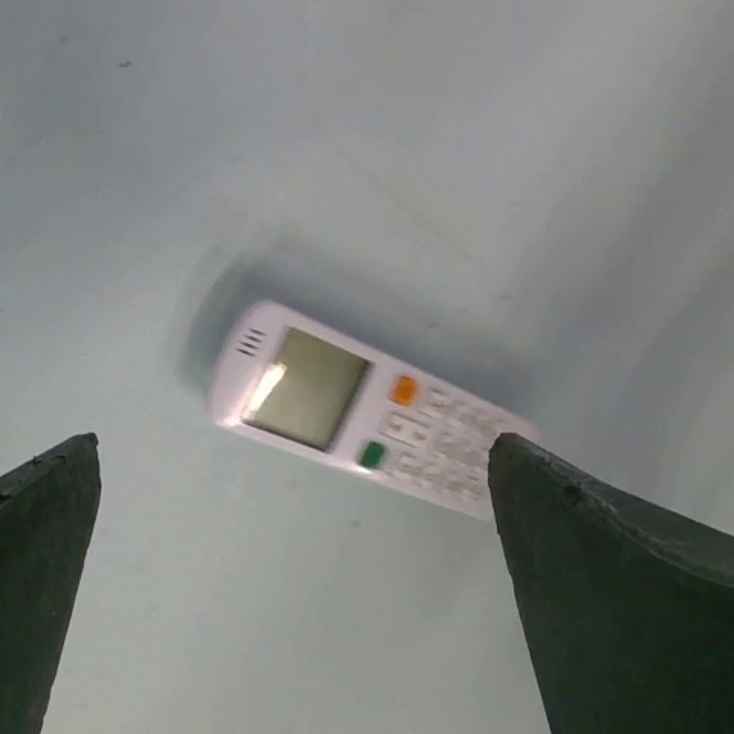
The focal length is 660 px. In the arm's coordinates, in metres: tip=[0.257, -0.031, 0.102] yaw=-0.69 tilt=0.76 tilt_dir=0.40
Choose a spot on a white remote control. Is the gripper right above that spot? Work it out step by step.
White remote control: pixel (312, 393)
Where the gripper would land: (193, 372)
Offset right in the image ≈ 0.036 m
Offset up in the image ≈ -0.007 m
Image right, in the arm's axes = (cos(yaw), sin(yaw)) = (cos(-0.69), sin(-0.69)) = (0.771, -0.637)
Image up, in the arm's axes = (-sin(yaw), cos(yaw)) = (0.637, 0.771)
Move = offset right × image right + offset up × image up = 0.036 × (0.771, -0.637) + (-0.007) × (0.637, 0.771) = (0.023, -0.028) m
Target = tip + move = (0.257, -0.031) + (0.023, -0.028) = (0.280, -0.059) m
Length of the move = √(0.023² + (-0.028)²) = 0.036 m
Lined up (within 0.02 m)? 0.036 ≥ 0.02, so no
